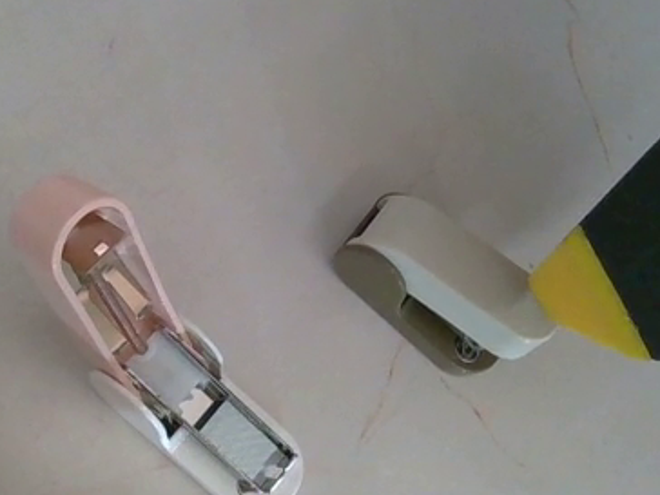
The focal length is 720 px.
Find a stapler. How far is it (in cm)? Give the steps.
Pixel: (158, 374)
Edge pixels: (96, 391), (189, 325)
Size in pixels = √((189 - 96)² + (391 - 325)²) = 114 px
Physical size ≈ 3.1 cm
Distance = focal length × physical size / size in pixels = 720 × 3.1 / 114 = 19.6 cm
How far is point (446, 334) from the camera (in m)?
0.232
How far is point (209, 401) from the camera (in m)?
0.193
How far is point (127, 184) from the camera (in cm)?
22.1
